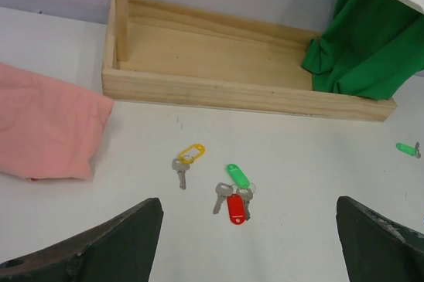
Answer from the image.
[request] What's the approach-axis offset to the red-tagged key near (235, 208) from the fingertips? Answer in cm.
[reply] Something like 14.5 centimetres.
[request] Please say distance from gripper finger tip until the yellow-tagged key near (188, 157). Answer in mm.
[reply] Roughly 324 millimetres.
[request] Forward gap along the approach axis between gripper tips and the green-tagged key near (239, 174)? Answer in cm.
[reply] Approx. 20.2 centimetres.
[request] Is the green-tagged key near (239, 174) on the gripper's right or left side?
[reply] The green-tagged key near (239, 174)? left.
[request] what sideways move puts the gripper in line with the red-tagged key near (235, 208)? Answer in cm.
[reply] Close to 2.0 centimetres left.
